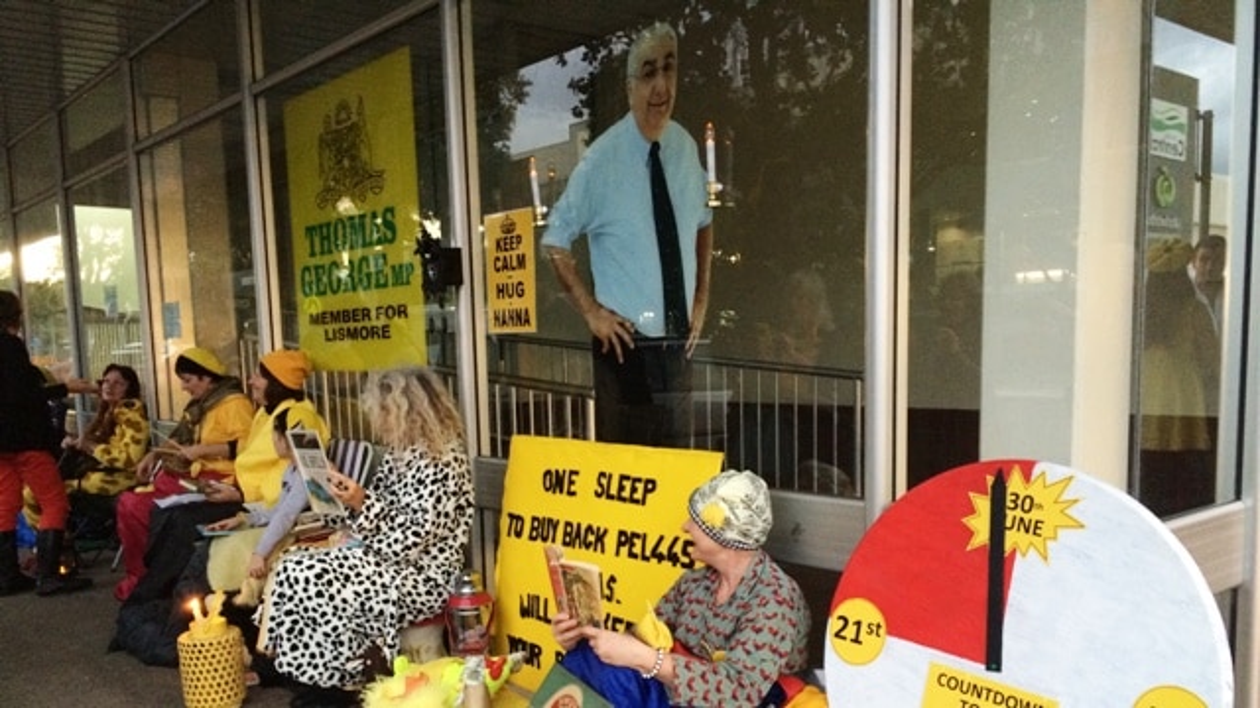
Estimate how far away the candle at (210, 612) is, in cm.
315.4
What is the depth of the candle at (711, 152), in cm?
383.0
